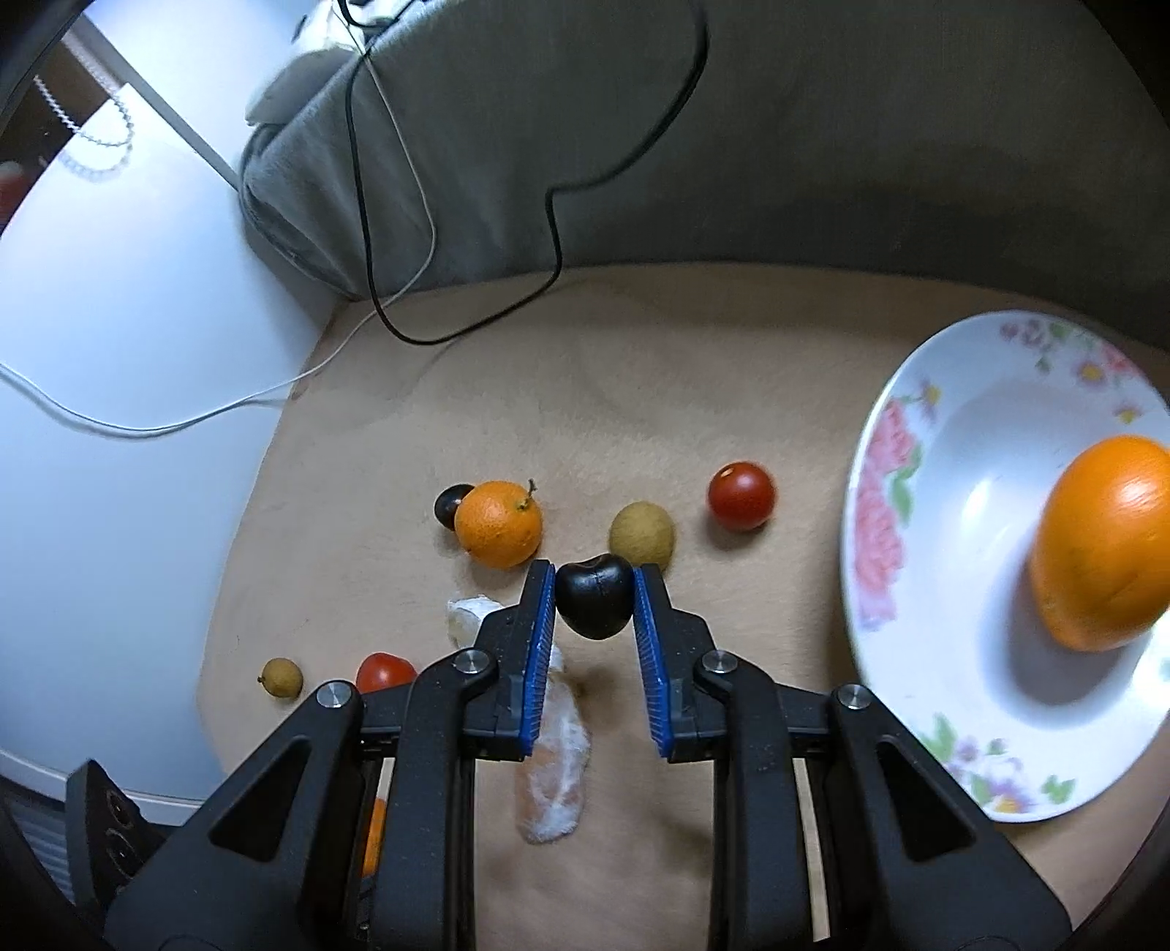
Q: In which direction, right or left, would the plate near (964, 447) travel across the frame if it were brought toward the middle?
A: left
Q: Considering only the dark fruit near (594, 592) and the orange near (497, 516), is the orange near (497, 516) in the foreground or the background?
A: the background
